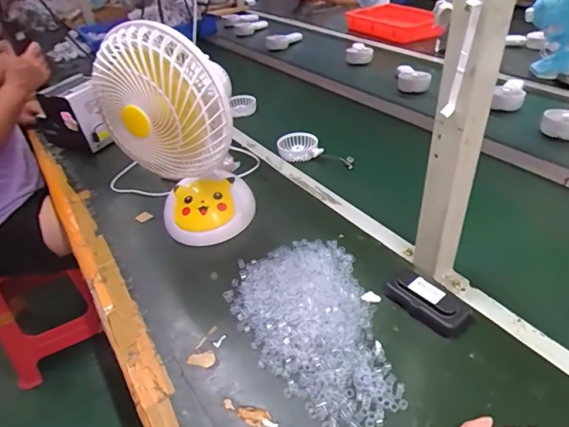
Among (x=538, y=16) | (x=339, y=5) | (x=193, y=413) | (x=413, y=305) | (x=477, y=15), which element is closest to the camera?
(x=477, y=15)

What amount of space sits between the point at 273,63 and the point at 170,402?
3.837 feet

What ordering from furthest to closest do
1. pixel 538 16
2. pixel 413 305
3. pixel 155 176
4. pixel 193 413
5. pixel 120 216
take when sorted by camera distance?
pixel 538 16
pixel 155 176
pixel 120 216
pixel 413 305
pixel 193 413

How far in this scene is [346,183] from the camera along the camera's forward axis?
50.54 inches

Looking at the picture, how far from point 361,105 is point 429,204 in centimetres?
80.7

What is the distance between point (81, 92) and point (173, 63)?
54.1cm

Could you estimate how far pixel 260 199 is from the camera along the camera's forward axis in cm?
81.9

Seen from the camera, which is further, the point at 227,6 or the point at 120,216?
the point at 227,6

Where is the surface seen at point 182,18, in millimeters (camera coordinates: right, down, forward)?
(-388, -738, 1568)

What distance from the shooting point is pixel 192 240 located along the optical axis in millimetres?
668

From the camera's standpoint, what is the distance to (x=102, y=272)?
646 mm

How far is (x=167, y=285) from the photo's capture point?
639mm

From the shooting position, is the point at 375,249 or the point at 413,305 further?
the point at 375,249

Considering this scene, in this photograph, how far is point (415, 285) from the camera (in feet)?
1.731

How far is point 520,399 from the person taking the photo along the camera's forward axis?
0.431 metres

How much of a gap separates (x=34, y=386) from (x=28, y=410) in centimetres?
7.0

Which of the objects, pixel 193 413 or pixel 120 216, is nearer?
pixel 193 413

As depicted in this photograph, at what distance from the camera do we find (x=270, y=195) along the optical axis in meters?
0.808

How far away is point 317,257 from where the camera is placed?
60.5 cm

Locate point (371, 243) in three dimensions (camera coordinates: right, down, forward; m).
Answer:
(0.134, 0.046, 0.641)

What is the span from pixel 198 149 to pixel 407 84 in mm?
810

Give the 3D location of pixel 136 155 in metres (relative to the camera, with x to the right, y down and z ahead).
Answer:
(-0.209, -0.083, 0.587)

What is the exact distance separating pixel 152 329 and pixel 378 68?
3.818 ft
